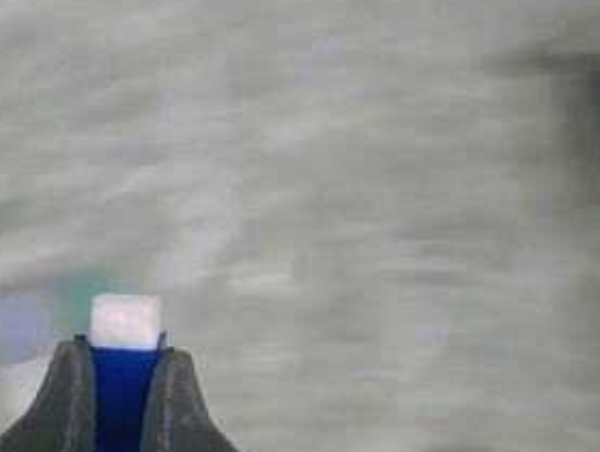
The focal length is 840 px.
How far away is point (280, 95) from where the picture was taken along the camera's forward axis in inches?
18.90

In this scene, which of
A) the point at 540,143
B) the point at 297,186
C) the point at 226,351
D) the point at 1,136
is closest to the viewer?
the point at 1,136

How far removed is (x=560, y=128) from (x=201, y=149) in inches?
11.57

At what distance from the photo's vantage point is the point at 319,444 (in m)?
0.443

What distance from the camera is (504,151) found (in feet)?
1.904

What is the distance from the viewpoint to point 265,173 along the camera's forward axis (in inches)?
18.18

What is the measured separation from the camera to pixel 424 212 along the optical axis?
0.525 m

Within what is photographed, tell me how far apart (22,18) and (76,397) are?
1.079ft

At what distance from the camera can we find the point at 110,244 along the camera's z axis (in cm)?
39.7

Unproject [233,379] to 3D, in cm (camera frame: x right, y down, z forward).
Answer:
(-3.4, 7.7, 42.0)

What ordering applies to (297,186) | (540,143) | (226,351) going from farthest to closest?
1. (540,143)
2. (297,186)
3. (226,351)

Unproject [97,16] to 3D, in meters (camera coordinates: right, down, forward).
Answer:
(-0.103, -0.106, 0.422)

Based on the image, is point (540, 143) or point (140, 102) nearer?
point (140, 102)

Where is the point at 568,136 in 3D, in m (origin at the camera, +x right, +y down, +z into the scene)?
(0.184, -0.061, 0.623)

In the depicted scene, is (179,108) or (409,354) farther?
(409,354)

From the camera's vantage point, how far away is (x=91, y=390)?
115 millimetres

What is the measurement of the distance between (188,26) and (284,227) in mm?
119

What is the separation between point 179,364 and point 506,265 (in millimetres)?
452

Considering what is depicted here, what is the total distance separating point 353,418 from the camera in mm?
460

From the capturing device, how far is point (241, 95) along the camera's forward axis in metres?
0.464

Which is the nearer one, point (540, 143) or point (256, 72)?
point (256, 72)

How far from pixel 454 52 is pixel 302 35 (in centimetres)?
12.4

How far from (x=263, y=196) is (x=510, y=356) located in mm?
196
